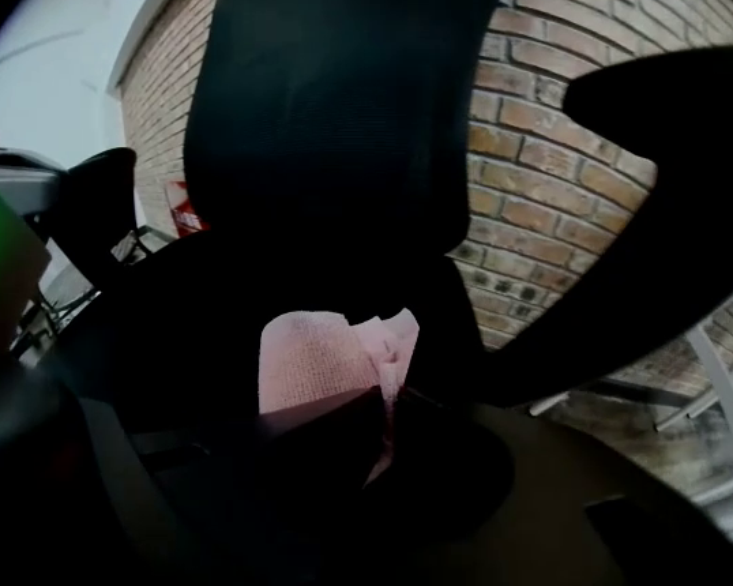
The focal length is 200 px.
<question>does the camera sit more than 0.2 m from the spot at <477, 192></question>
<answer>yes</answer>
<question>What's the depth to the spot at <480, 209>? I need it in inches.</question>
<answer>14.0 in.</answer>
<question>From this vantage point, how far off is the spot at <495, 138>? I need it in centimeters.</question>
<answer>Maybe 26.6 cm.</answer>
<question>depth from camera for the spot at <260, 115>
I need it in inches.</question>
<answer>Looks like 8.9 in.</answer>
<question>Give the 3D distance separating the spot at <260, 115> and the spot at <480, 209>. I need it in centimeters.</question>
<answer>I'd say 41.5 cm.</answer>
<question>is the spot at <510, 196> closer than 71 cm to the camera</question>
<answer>yes</answer>
